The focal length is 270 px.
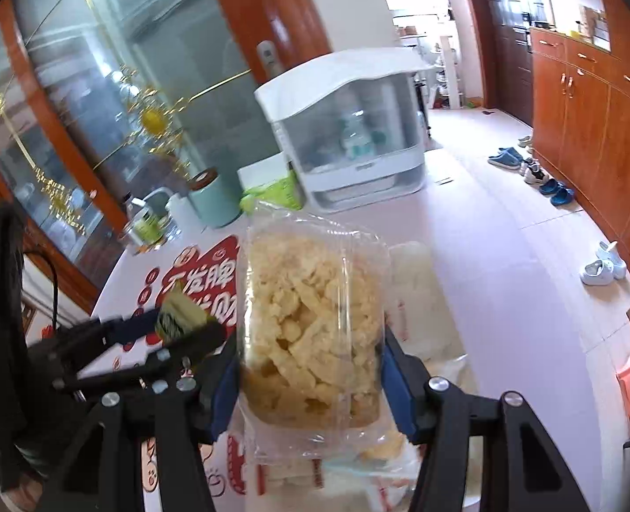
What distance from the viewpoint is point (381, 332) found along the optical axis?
9.7 cm

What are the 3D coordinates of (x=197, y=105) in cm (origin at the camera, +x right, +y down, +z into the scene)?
(-29.3, -37.7, 55.3)

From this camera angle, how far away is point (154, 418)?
59mm

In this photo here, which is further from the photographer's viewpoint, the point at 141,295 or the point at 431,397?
the point at 141,295

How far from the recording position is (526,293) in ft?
1.015

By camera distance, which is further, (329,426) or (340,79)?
(340,79)

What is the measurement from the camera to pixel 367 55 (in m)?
0.357

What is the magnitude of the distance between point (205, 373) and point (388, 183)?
0.513m

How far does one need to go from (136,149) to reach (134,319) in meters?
0.690

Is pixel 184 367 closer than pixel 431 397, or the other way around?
pixel 431 397

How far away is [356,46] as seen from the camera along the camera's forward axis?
0.451 m

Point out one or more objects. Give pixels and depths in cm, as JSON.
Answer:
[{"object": "worktop", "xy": [465, 231], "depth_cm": 42.4}, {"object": "green packet", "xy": [176, 312], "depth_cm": 15.2}]

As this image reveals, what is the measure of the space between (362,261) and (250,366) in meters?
0.058

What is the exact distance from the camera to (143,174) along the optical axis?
2.189 feet

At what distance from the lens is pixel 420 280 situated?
1.012 ft

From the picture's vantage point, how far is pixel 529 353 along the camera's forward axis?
0.257 meters

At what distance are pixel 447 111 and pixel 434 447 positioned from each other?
3167 millimetres

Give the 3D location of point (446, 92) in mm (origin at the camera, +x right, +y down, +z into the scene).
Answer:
(1457, -1811, 2338)
